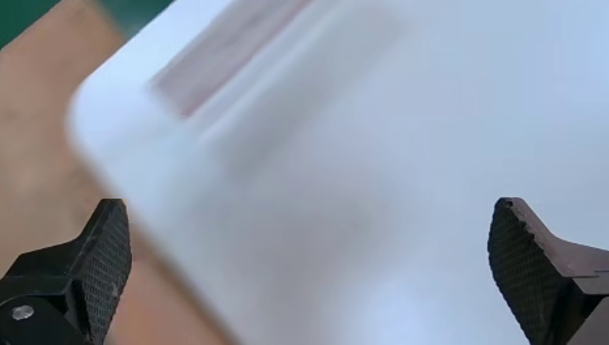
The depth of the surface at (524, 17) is 49 centimetres.
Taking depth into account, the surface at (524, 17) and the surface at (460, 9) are 5 centimetres apart.
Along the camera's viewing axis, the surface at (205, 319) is 47 centimetres out.
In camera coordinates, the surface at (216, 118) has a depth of 48 centimetres.
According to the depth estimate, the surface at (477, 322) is 48 centimetres from the camera.
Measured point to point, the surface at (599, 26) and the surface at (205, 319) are 41 centimetres apart.
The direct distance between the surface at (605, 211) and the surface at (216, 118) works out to 33 centimetres.
